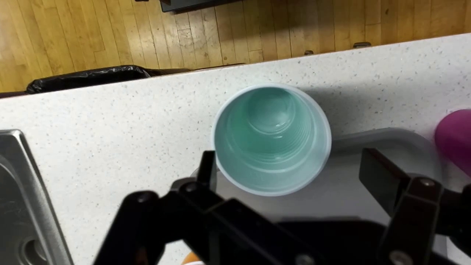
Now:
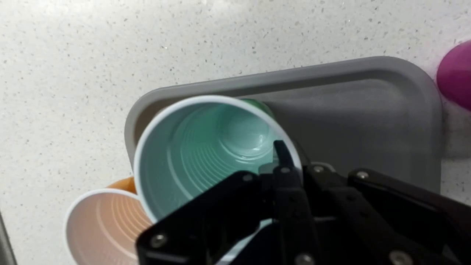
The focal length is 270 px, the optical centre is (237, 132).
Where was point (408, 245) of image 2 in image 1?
on the gripper
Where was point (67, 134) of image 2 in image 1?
hidden
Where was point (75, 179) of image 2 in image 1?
hidden
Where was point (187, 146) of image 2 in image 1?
hidden
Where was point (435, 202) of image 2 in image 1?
on the gripper
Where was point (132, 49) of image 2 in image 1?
[186, 129]
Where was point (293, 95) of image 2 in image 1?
hidden
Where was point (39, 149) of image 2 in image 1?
[109, 210]
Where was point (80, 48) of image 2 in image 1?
[143, 130]
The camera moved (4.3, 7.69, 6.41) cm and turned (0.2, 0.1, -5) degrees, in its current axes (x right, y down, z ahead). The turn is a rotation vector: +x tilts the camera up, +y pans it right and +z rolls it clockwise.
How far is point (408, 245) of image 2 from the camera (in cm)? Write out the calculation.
Same point in image 1: it moves with the camera, so can't triangulate
Estimated depth ≈ 7.5 cm
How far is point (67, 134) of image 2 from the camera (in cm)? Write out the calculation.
Same point in image 1: hidden, so can't triangulate
Estimated depth ≈ 31.4 cm
